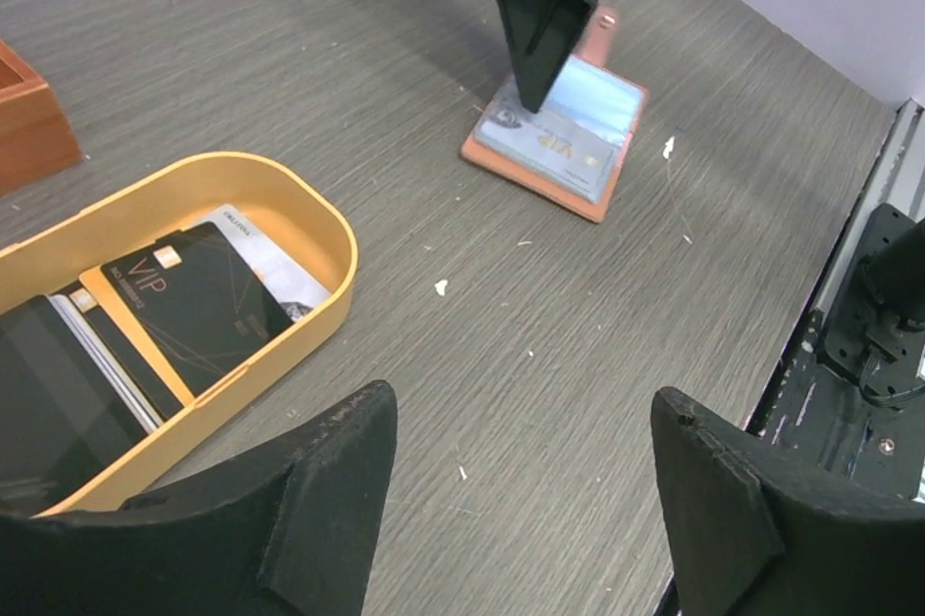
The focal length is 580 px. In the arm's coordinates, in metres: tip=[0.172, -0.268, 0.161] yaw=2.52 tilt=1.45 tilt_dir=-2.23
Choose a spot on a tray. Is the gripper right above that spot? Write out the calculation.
Tray: at (220, 177)
Going straight down, the gripper lands at: (433, 529)
Offset right in the picture ~ -0.126 m
Offset up in the picture ~ 0.152 m
Picture right, in the arm's axes = (cos(yaw), sin(yaw)) = (cos(2.52), sin(2.52)) = (-0.813, 0.582)
Picture up, in the arm's axes = (-sin(yaw), cos(yaw)) = (-0.582, -0.813)
Move = offset right * picture right + offset up * picture up = -0.126 * (-0.813, 0.582) + 0.152 * (-0.582, -0.813) = (0.014, -0.197) m
Goal = tip + move = (0.172, -0.268) + (0.014, -0.197) = (0.186, -0.465) m
Distance to move = sqrt(0.014**2 + (-0.197)**2) = 0.197 m
Lined up (within 0.02 m)? 0.197 >= 0.02, so no
